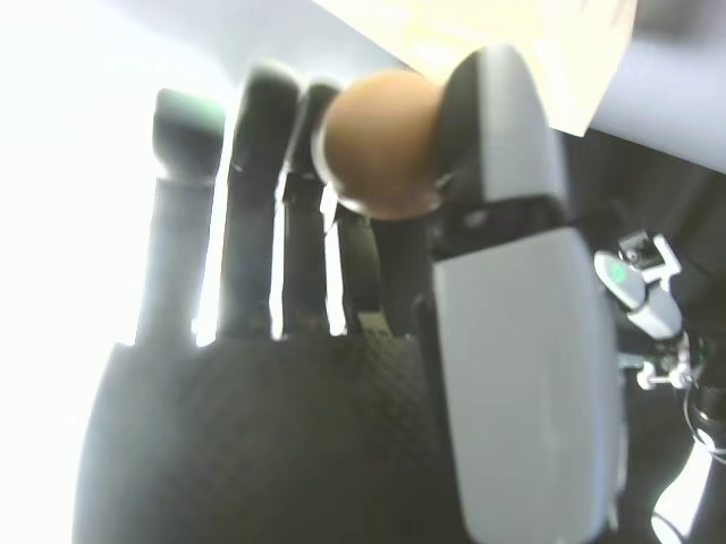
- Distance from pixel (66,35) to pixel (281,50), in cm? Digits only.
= 26.6
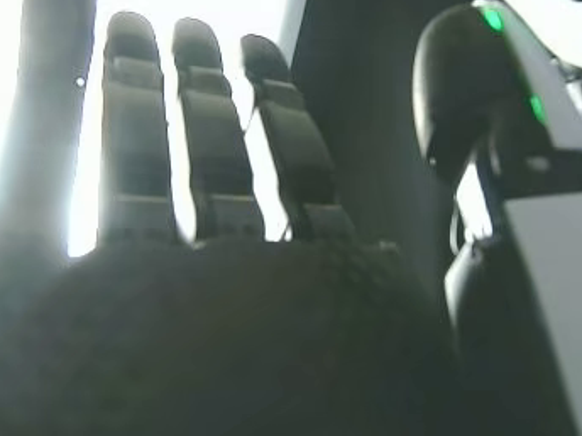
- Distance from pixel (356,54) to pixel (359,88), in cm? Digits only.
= 6.6
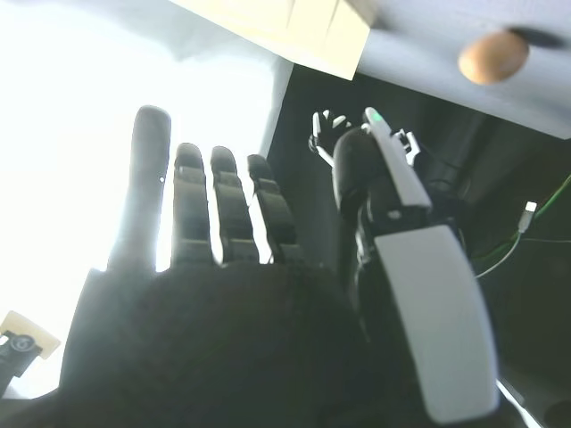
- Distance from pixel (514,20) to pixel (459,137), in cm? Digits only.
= 76.4
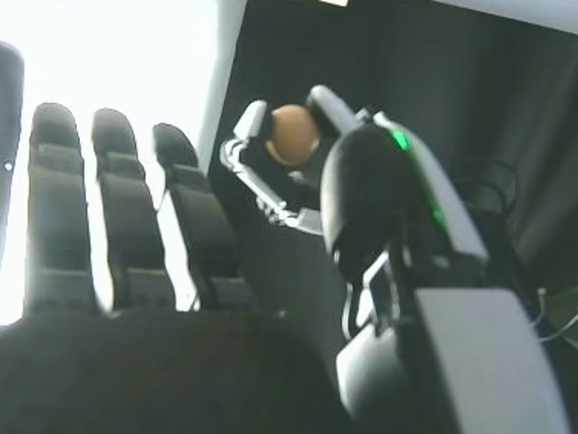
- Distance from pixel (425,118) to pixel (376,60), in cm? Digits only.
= 17.2
